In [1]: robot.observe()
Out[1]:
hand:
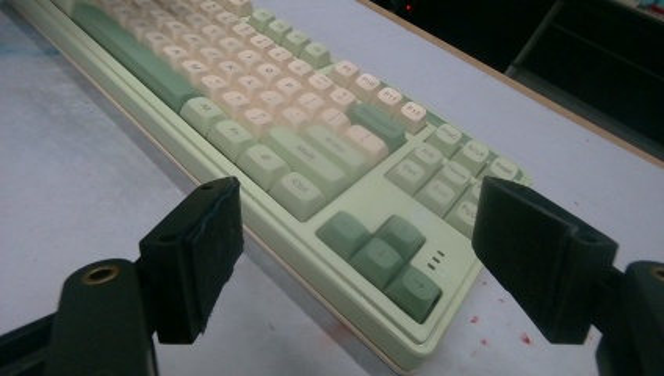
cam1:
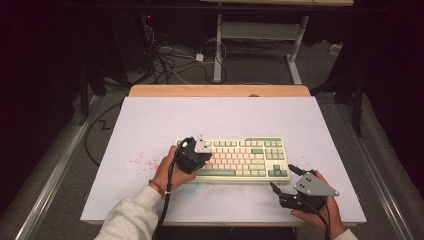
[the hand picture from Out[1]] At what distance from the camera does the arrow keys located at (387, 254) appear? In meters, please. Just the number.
0.144
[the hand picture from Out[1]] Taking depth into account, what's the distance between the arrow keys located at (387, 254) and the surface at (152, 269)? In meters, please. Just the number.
0.099
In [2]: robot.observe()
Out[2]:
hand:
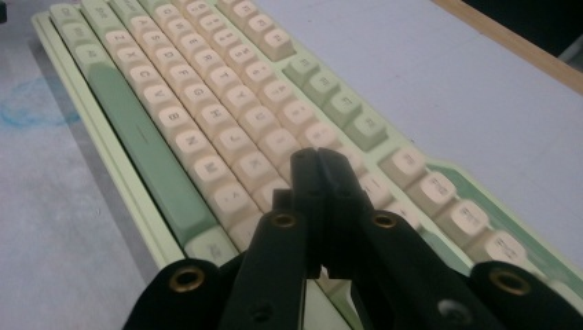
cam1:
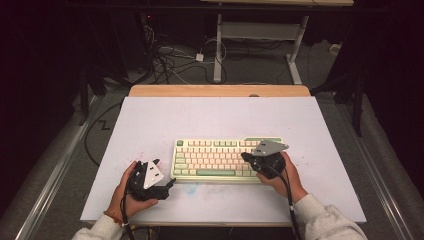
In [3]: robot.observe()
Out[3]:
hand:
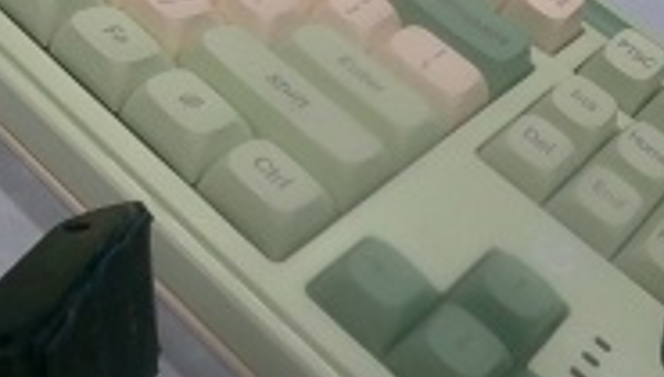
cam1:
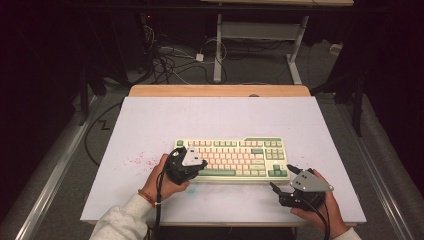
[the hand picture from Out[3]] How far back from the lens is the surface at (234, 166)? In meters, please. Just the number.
0.151
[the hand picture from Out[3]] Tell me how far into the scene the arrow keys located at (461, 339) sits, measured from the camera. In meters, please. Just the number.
0.137
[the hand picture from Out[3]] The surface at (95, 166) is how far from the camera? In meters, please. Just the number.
0.154
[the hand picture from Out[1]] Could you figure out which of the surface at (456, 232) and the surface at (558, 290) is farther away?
surface at (456, 232)
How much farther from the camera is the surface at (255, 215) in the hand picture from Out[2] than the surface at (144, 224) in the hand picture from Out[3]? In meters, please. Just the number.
0.035
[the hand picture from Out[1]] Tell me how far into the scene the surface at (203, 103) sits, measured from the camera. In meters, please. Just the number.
0.182
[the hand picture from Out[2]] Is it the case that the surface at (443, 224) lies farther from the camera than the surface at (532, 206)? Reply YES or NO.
NO.
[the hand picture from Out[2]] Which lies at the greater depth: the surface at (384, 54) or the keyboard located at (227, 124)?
surface at (384, 54)
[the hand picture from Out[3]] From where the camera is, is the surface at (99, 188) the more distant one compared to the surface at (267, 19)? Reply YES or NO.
NO.
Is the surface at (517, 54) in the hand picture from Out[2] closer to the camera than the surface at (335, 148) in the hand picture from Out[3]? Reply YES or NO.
NO.
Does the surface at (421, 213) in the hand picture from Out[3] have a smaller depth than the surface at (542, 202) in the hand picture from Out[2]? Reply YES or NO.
YES.
